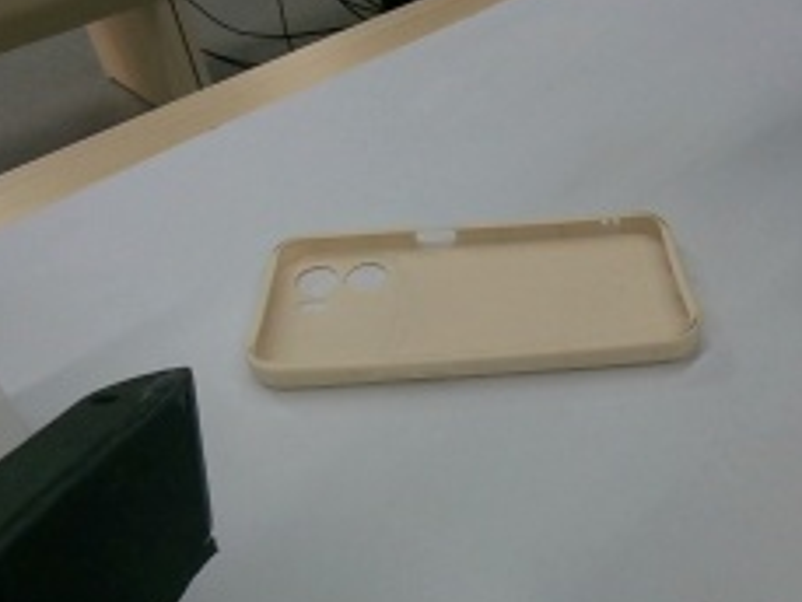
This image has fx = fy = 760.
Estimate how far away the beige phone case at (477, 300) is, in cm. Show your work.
True span ≈ 16.9 cm
Endpoints: (261, 315), (683, 286)
Span in the image = √((683 - 261)² + (315 - 286)²) = 423 px
Distance from the camera = focal length × true span / span in the image = 760 × 16.9 / 423 = 30.4 cm
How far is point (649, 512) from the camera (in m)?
0.233
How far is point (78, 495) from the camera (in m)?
0.068
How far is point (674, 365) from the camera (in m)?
0.277
